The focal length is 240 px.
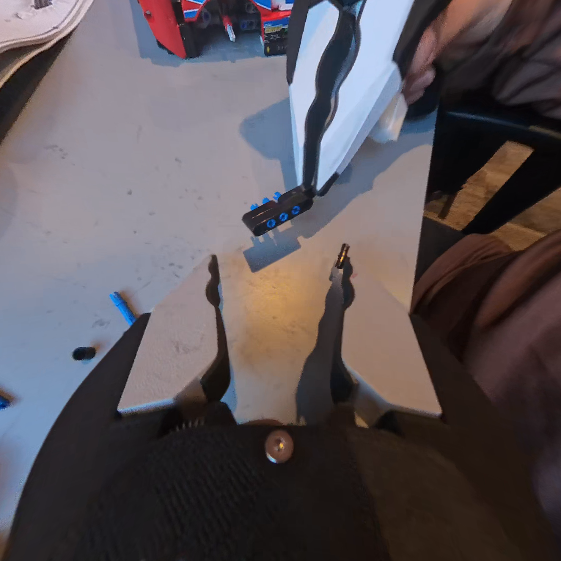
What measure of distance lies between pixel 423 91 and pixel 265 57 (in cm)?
14.7

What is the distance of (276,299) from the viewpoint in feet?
0.519

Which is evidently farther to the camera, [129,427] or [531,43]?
[531,43]

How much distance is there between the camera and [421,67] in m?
0.127

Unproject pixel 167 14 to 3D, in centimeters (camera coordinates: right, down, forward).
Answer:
(-8.8, -20.8, 18.5)

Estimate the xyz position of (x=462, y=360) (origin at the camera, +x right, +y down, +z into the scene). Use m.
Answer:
(0.130, 0.057, 0.172)

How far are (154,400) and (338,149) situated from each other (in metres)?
0.137

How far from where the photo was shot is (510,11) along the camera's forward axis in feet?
0.481

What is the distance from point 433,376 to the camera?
6.8 cm

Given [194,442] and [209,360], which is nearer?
[194,442]

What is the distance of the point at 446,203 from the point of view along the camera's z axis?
3.273 feet

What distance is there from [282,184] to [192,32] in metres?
0.155

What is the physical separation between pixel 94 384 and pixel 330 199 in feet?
0.565

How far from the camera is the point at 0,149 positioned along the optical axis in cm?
17.7

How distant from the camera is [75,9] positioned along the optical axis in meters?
0.222

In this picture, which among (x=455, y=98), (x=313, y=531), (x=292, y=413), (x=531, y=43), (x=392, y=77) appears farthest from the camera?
(x=455, y=98)

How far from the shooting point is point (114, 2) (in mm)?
231

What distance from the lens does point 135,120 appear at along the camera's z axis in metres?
0.192

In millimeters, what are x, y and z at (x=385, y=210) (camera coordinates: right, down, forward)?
(81, -54, 183)

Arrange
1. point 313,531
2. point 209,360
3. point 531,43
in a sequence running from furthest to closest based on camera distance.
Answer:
1. point 531,43
2. point 209,360
3. point 313,531

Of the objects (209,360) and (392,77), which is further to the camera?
(392,77)

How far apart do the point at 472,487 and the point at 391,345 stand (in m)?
0.036
